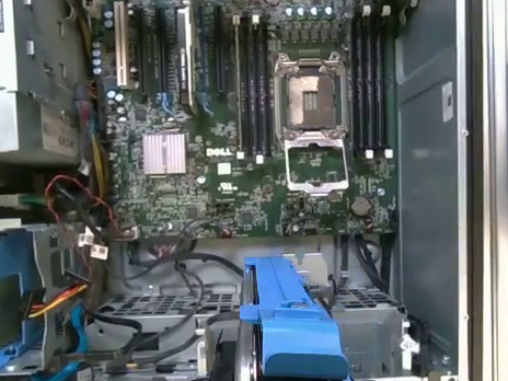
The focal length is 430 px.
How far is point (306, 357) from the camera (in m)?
0.093
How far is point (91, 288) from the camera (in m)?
0.415
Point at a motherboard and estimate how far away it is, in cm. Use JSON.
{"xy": [245, 85], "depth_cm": 45.5}
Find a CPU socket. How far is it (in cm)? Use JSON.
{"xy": [309, 84], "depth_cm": 45.7}
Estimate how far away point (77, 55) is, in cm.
42.9
